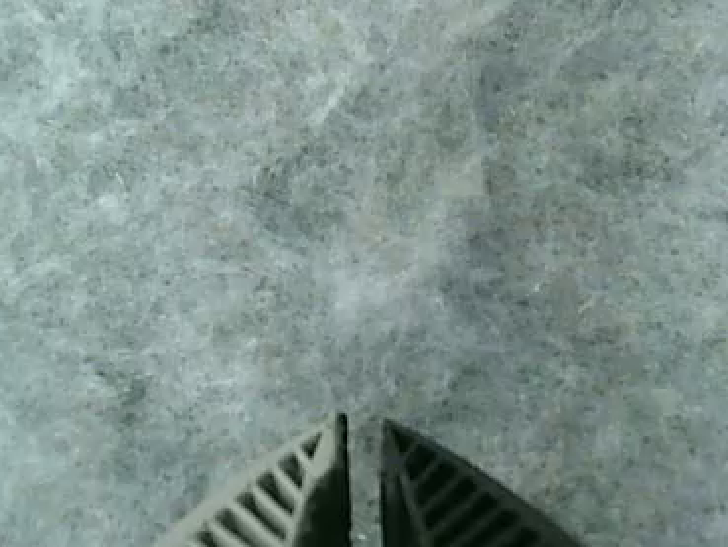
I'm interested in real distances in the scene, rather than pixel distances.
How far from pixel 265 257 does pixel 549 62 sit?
0.059 meters

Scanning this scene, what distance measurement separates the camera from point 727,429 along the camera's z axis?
135 millimetres

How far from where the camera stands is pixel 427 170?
0.151 metres

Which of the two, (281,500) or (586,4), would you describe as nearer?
(281,500)

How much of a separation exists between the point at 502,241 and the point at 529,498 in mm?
42

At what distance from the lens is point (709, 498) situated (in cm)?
13.2

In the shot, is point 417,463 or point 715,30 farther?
point 715,30

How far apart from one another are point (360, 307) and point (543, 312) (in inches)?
1.18

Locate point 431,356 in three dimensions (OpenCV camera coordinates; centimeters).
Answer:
(1.1, 1.3, 14.2)

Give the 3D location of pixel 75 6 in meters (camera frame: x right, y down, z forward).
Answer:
(-0.049, -0.046, 0.165)

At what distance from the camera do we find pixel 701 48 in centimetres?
15.3

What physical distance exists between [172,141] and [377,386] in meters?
0.055

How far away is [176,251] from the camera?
151mm

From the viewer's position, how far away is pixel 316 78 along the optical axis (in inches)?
6.20

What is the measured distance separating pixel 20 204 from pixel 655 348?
0.352 feet

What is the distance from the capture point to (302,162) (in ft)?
0.504

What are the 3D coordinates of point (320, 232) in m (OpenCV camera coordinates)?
(-0.007, -0.007, 0.150)

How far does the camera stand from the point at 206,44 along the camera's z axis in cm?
16.1

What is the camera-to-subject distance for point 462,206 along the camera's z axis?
5.87 inches

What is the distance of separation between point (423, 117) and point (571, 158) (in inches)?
1.03
